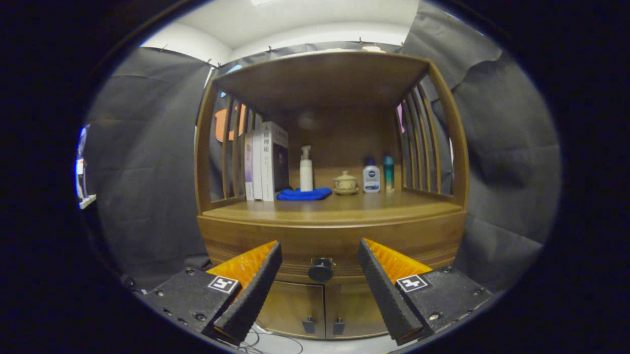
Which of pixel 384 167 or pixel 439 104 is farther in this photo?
pixel 439 104

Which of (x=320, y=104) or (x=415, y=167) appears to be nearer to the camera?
(x=415, y=167)

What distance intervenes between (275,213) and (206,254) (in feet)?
3.868

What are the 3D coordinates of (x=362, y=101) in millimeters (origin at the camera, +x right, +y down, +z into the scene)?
(162, -301, 496)

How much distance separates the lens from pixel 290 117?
1.969 ft

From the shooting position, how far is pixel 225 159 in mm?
395

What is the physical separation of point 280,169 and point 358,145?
0.948 ft

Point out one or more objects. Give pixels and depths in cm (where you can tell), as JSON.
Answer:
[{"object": "white pump bottle", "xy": [306, 170], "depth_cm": 55.6}, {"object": "countertop", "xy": [332, 208], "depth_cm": 33.7}, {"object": "small lidded cup", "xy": [345, 183], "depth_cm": 51.0}, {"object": "folded blue cloth", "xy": [304, 194], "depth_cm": 47.3}, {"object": "dark round knob", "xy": [321, 269]}]

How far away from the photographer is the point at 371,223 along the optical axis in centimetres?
23.1

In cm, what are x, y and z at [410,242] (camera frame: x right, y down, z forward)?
(15.7, 12.4, 21.7)

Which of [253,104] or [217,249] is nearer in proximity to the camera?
[217,249]

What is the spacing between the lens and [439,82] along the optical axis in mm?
206

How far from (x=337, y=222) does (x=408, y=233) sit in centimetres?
12.0

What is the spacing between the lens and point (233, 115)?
1.430 ft

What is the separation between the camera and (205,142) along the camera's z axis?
310mm

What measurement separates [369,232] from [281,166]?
0.389 metres

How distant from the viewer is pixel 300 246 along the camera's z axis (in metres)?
0.248

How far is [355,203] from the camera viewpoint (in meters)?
0.371
